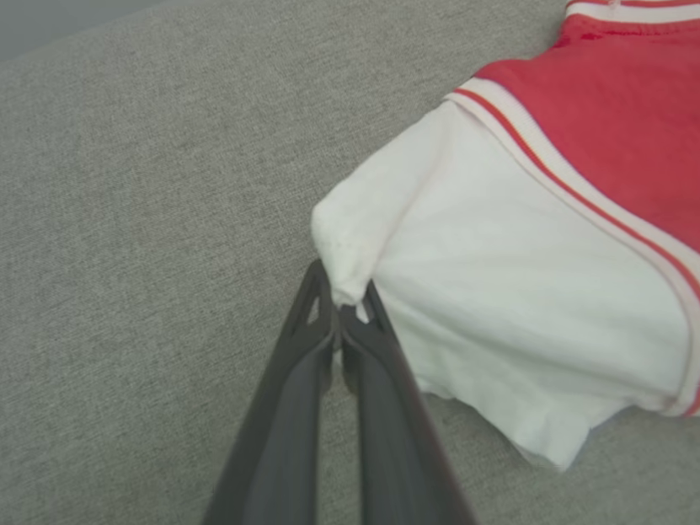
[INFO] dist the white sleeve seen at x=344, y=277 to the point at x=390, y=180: 0.047 m
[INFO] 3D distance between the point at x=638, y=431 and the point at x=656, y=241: 0.064 m
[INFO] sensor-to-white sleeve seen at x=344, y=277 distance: 0.092 m
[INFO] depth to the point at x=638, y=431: 0.144 m
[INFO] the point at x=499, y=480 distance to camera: 0.139 m
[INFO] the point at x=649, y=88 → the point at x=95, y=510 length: 0.261 m
